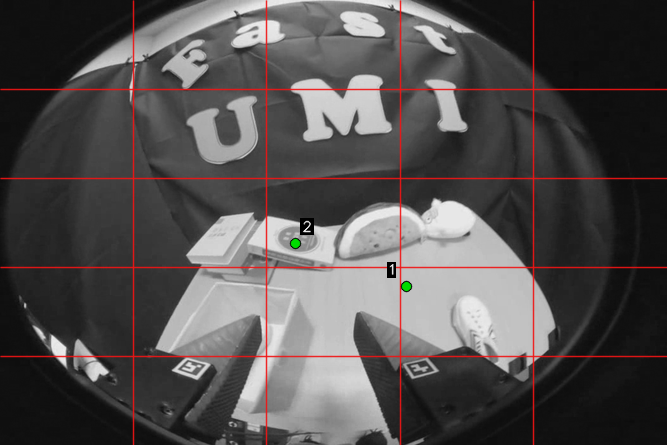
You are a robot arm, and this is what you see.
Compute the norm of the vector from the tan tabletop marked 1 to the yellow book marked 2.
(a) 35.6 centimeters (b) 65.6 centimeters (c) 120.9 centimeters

a

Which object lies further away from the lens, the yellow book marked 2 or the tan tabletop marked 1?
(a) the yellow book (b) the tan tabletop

a

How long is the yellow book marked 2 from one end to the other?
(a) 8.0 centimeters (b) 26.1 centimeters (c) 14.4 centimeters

b

